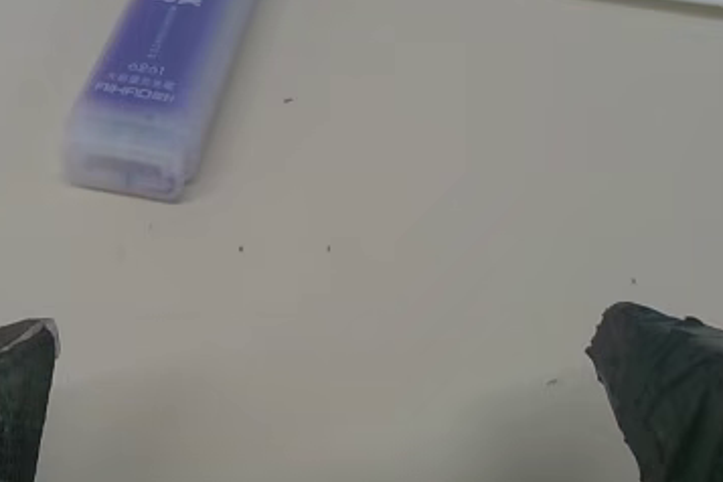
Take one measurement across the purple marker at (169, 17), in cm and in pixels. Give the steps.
True size ≈ 2.4 cm
Endpoints: (129, 3), (238, 41)
Apparent size = √((238 − 129)² + (41 − 3)²) = 115 px
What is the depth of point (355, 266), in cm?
14.7
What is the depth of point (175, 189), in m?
0.153
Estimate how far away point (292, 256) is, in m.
0.147
